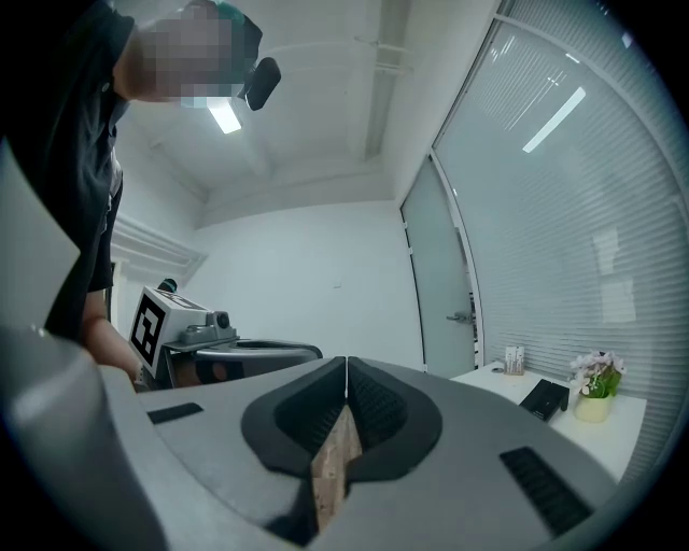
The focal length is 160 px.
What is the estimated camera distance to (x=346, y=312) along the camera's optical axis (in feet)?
6.039

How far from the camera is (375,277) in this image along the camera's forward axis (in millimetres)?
1896

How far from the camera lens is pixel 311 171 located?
220.6 cm

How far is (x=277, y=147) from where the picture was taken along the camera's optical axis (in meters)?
1.940

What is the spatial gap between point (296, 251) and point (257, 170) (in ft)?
4.705

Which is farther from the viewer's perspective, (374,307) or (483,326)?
(374,307)

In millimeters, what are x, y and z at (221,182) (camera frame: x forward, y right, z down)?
(2189, -2178, -1637)

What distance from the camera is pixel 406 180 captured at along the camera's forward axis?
162.2 centimetres

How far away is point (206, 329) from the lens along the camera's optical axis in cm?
12.2

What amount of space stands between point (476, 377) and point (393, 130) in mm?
2573

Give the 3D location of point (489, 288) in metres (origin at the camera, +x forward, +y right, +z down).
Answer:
(0.785, 0.862, 0.079)

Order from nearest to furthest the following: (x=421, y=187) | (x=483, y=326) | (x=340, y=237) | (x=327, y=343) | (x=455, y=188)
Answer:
1. (x=483, y=326)
2. (x=455, y=188)
3. (x=421, y=187)
4. (x=327, y=343)
5. (x=340, y=237)

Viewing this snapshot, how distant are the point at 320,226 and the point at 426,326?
173.8 cm

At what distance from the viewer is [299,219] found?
2.039 meters

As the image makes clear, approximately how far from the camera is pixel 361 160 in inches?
88.19

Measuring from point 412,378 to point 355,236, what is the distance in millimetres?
1991
